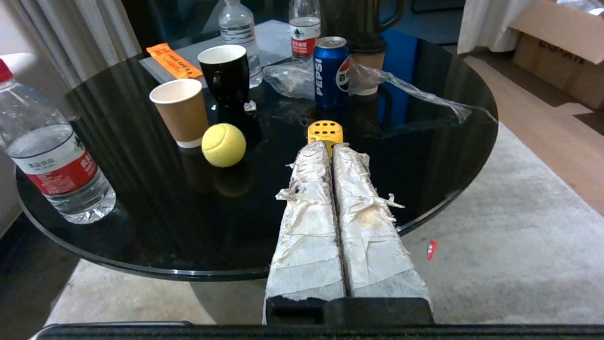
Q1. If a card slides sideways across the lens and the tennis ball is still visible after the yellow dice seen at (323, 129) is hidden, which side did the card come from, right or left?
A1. right

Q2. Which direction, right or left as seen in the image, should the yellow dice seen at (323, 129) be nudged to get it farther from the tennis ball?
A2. right

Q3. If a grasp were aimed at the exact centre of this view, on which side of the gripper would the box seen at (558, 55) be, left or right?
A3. right

